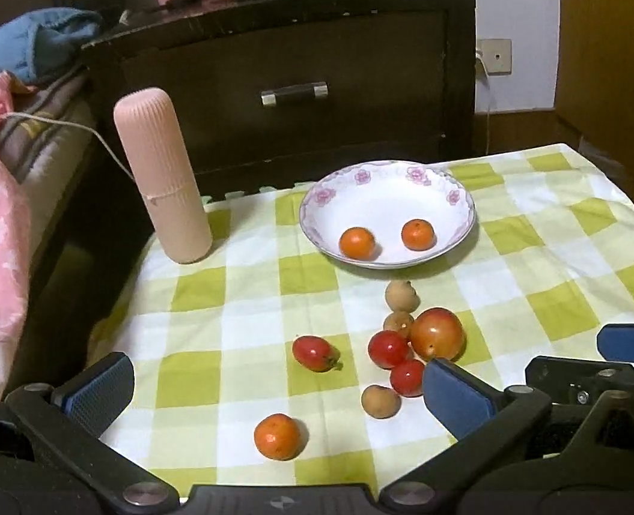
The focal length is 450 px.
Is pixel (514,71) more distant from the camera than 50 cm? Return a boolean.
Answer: True
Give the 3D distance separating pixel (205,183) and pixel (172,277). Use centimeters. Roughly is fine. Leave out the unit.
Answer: 23
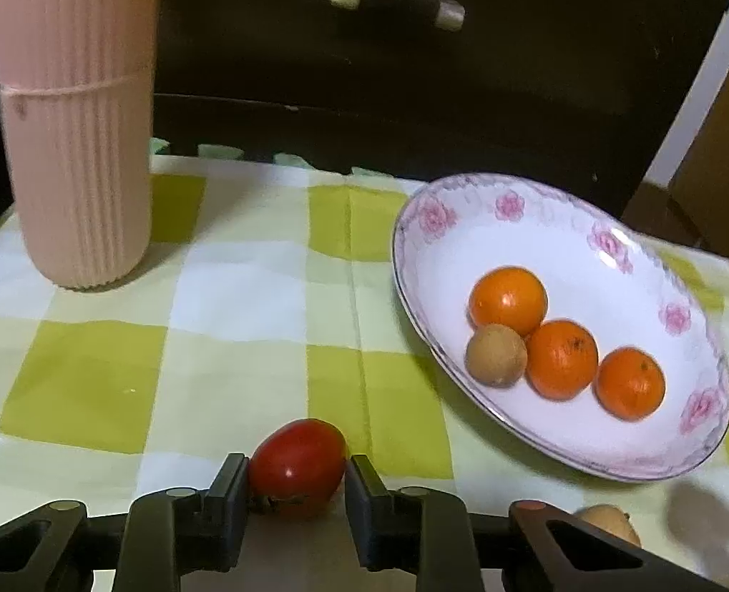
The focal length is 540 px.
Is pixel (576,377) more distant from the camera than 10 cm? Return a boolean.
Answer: True
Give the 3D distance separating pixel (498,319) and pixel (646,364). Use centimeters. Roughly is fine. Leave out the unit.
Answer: 7
